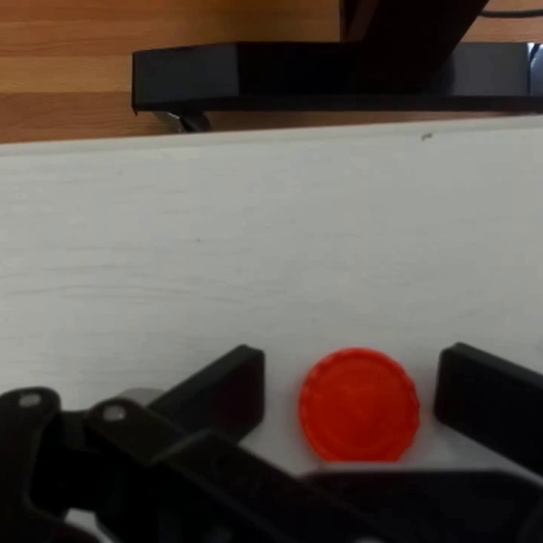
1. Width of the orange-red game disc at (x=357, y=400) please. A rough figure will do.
About 0.03m across.
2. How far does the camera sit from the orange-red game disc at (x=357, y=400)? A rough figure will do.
It's about 0.15m away.
